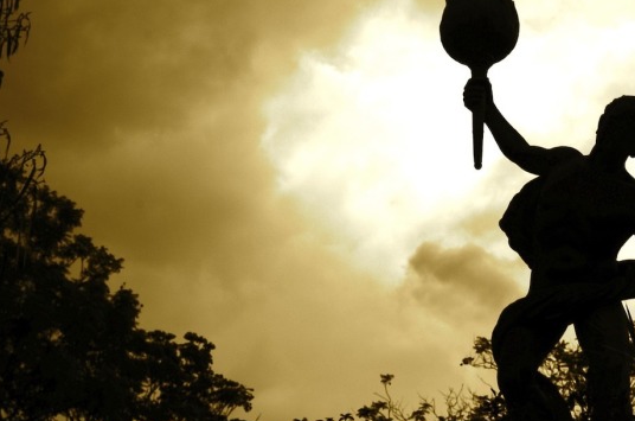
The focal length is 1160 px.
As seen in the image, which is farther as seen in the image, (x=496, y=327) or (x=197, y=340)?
(x=197, y=340)

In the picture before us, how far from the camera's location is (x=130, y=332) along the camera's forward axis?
18.7 metres

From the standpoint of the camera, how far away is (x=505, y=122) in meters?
7.95

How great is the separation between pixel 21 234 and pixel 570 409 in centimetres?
364

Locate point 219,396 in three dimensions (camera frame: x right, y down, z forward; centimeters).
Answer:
(-170, 324, 2022)

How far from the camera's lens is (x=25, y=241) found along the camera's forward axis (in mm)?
7114

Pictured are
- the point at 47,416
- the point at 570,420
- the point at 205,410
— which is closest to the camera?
the point at 570,420

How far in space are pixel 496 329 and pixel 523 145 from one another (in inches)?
53.9

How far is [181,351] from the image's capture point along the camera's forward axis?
66.8 ft

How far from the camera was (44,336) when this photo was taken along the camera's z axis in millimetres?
16561

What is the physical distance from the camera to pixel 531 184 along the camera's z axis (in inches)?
302

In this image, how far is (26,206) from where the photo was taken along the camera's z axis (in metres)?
9.37

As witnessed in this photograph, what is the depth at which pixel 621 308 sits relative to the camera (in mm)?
7195

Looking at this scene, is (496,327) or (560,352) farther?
(560,352)

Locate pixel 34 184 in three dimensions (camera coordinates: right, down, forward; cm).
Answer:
(-173, -16, 712)

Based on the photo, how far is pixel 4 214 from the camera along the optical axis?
9.38 m

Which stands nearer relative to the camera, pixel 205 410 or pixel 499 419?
pixel 499 419

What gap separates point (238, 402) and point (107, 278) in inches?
125

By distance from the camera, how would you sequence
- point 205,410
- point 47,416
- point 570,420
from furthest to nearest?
point 205,410 > point 47,416 > point 570,420

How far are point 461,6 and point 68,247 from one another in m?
13.4

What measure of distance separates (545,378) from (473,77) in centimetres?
219

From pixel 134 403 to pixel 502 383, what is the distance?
452 inches

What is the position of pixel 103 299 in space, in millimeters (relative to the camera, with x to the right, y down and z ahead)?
(-3405, 1415, 18518)
